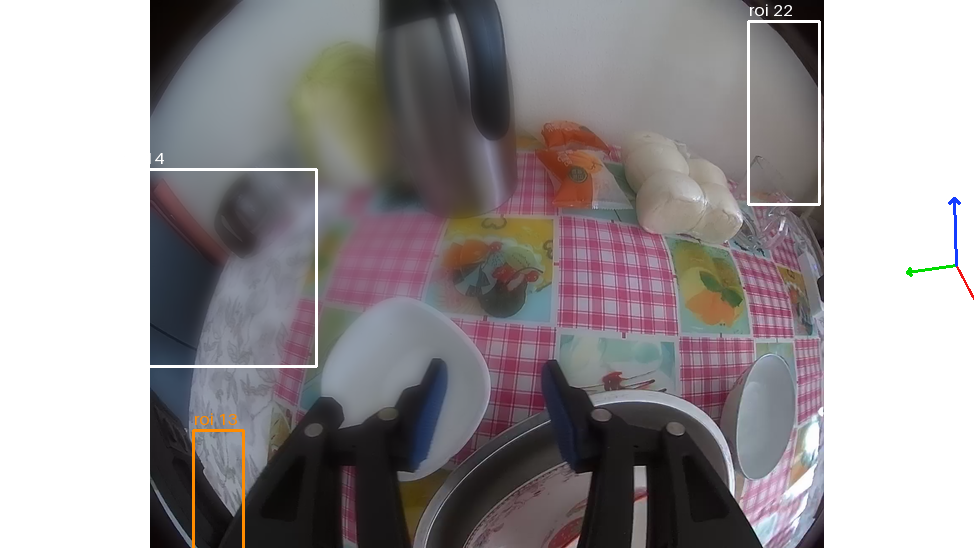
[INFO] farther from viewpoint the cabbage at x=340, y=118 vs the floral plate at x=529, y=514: The cabbage
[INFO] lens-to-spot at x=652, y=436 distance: 0.066 metres
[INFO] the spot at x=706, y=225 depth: 0.208 metres
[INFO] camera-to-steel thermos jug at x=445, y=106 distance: 0.167 metres
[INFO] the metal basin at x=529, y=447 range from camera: 0.127 metres
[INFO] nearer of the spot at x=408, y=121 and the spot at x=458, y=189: The spot at x=408, y=121
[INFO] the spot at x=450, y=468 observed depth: 0.174 metres
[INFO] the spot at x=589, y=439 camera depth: 0.069 metres
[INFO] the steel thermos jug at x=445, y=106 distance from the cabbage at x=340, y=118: 0.133 metres
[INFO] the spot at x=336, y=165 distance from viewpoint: 0.245 metres
